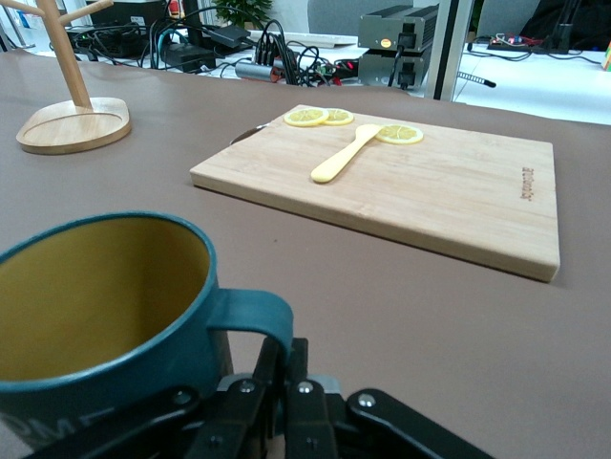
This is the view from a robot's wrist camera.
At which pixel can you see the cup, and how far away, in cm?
[106, 306], 17 cm
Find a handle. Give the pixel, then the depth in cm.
[259, 310], 13 cm
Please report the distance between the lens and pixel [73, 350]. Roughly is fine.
16 cm
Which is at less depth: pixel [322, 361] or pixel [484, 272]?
Pixel [322, 361]
